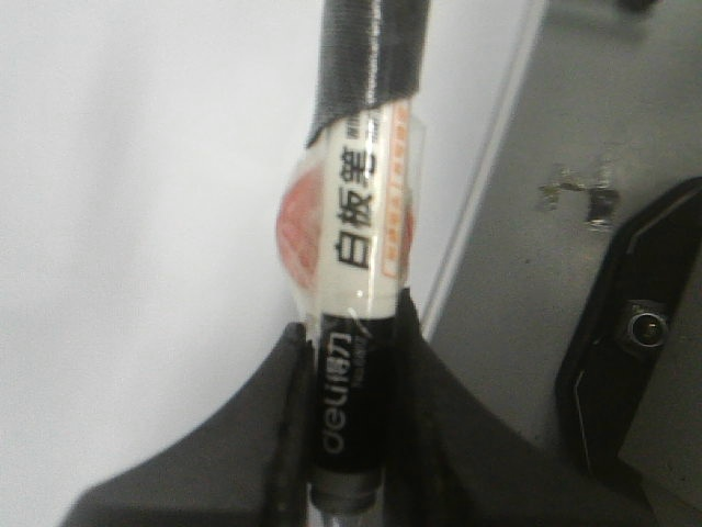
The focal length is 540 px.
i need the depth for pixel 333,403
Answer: 4.1 inches.
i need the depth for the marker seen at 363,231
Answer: 4.1 inches.
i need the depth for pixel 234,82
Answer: 10.0 inches.
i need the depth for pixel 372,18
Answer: 4.1 inches.
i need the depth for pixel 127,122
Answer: 9.1 inches.
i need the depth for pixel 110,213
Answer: 9.3 inches.
